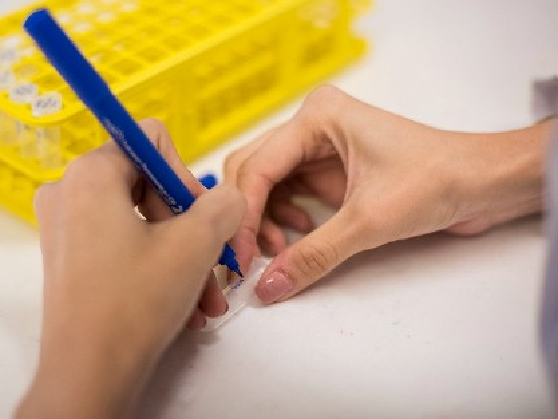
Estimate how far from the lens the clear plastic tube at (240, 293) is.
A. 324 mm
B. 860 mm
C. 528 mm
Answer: C. 528 mm
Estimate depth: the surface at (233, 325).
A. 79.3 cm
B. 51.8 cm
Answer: B. 51.8 cm
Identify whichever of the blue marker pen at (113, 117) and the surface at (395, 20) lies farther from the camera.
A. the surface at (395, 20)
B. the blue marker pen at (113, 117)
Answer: A. the surface at (395, 20)
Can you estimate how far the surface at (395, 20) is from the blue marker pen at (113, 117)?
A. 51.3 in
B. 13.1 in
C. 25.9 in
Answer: B. 13.1 in
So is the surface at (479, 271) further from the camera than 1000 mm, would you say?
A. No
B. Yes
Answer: A. No
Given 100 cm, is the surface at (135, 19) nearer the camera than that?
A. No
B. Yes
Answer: B. Yes
